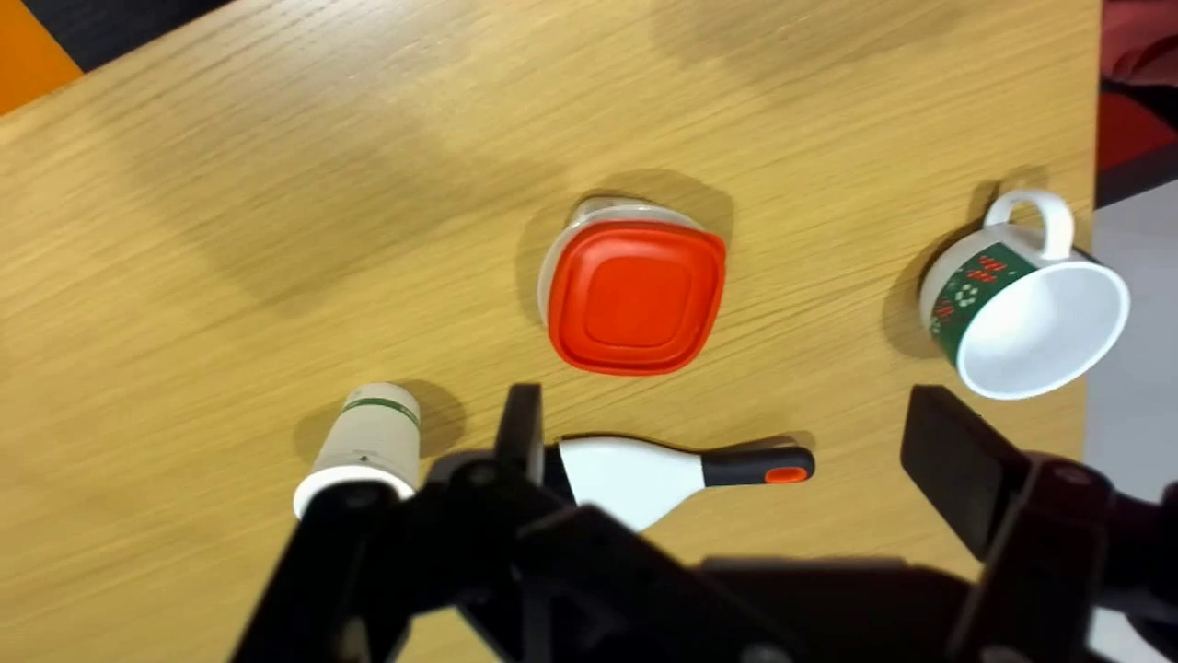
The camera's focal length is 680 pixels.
To make the red lid bump the white-and-green mug by a sideways shove, should the shove go rightward or leftward, as the camera sees it? Answer: rightward
If the aim is to nudge the red lid so it ends up further from the white-and-green mug, should the gripper contact the red lid on its left or right side from the camera's perspective? Answer: right
